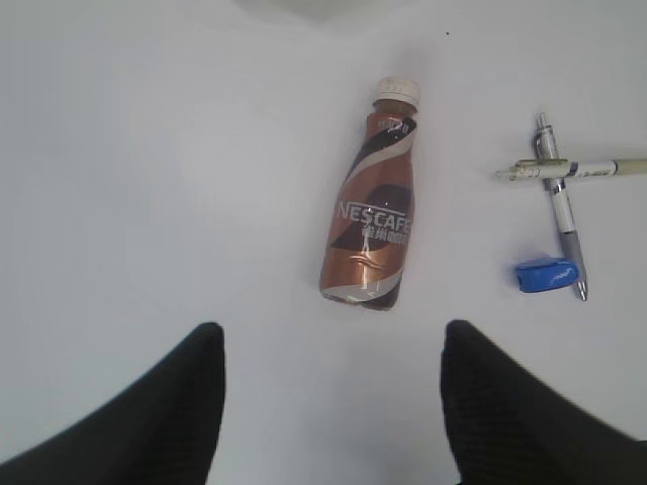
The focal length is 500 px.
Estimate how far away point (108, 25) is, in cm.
39.1
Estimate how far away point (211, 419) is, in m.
0.11
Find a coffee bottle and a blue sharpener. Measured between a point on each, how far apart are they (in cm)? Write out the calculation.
Coffee bottle: pixel (369, 234), depth ≈ 33.5 cm
Blue sharpener: pixel (544, 273), depth ≈ 35.9 cm
Difference in the image plane ≈ 13.0 cm
Depth difference = 35.9 − 33.5 = 2.4 cm
Distance = √(difference in the image plane² + depth difference²) = √(13.0² + 2.4²) = 13.2 cm
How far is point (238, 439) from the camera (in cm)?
38.6
